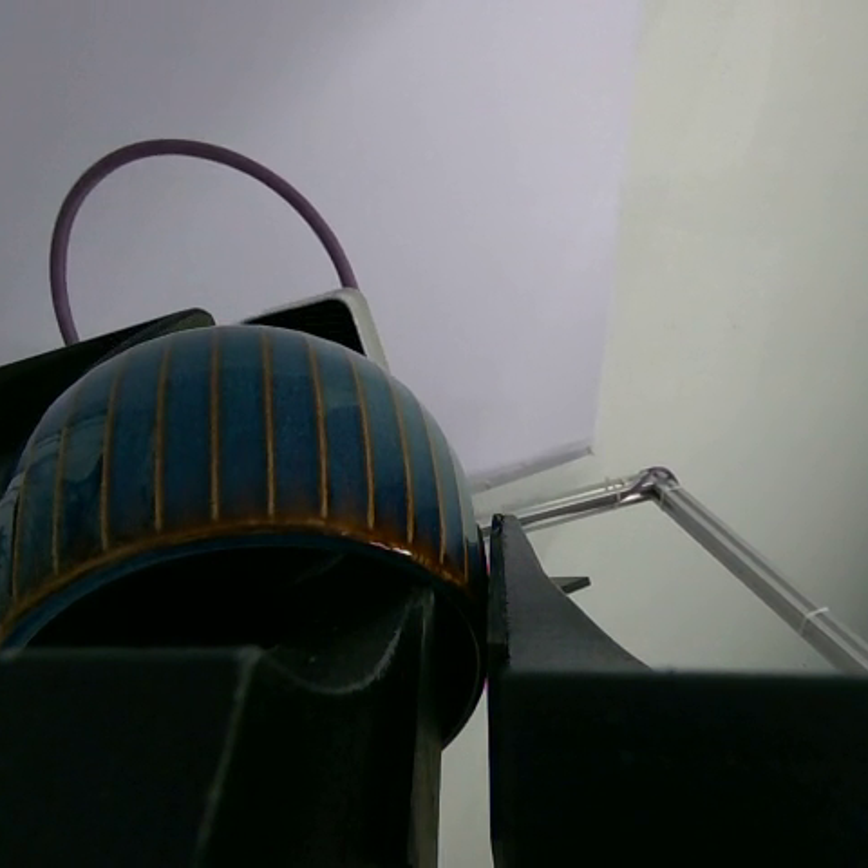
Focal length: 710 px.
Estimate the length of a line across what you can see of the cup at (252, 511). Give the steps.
Real span ≈ 7.2 cm
Endpoints: (18, 464), (481, 558)
Span in the image = √((481 − 18)² + (558 − 464)²) = 472 px
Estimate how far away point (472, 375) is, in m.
0.86
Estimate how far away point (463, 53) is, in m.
0.67
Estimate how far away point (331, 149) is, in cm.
66.6
